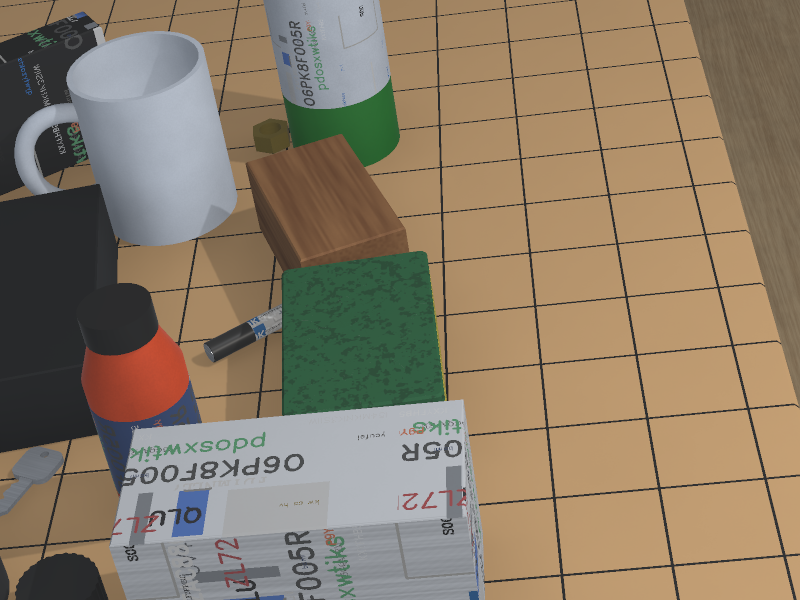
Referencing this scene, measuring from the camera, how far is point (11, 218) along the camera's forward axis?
83.1 cm

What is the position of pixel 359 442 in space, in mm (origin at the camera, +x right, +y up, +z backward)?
(-15, -53, -615)

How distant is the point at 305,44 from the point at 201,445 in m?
0.298

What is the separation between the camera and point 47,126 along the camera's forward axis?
2.765 feet

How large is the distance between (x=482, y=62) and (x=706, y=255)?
23.5 cm

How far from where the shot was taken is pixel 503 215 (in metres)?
0.849

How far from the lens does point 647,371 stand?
73.8 centimetres

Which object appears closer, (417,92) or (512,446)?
(512,446)

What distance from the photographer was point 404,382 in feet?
2.270

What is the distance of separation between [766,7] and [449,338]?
1.773 m

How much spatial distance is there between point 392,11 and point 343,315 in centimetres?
36.2

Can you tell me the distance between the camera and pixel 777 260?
6.357 ft

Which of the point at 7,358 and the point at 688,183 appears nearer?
the point at 7,358

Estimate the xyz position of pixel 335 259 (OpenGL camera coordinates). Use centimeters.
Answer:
(-3.0, 1.9, -77.4)

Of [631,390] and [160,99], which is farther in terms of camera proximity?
[160,99]

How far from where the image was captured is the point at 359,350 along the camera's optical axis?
71.3 cm

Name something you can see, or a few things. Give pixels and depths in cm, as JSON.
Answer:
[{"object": "key", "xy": [30, 474], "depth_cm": 73.4}, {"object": "battery", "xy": [244, 334], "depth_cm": 78.4}]

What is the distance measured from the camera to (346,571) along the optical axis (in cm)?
59.6
